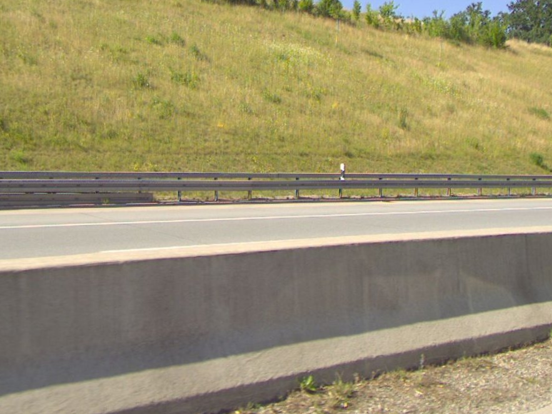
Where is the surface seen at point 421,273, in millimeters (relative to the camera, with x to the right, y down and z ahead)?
(1084, 480, 4927)

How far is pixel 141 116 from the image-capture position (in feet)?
76.1

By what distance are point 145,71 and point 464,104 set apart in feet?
77.4

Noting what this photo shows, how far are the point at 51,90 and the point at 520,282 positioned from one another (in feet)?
67.3

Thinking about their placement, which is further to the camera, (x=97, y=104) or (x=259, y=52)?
(x=259, y=52)

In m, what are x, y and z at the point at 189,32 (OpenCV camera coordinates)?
(-5.29, -10.21, 36.69)

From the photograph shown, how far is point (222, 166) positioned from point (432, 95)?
23246 mm

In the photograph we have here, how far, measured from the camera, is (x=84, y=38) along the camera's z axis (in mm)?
29029

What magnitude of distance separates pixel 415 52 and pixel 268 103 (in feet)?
97.1

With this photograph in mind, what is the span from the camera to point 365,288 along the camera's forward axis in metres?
4.52

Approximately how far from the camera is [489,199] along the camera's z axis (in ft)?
73.3

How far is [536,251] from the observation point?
5.90m

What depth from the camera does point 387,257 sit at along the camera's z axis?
464cm

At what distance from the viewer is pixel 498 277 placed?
5487mm

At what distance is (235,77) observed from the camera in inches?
1260

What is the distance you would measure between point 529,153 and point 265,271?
34882mm

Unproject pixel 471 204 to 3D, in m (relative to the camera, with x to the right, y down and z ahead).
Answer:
(5.75, -0.09, 19.40)

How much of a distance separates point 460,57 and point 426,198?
1632 inches

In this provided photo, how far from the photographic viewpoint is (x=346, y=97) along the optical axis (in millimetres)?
34786

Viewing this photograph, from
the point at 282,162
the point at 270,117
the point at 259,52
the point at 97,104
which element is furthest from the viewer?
the point at 259,52

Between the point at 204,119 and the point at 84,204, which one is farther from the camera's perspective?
the point at 204,119

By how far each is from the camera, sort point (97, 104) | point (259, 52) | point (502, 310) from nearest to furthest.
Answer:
point (502, 310), point (97, 104), point (259, 52)

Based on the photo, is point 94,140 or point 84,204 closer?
point 84,204
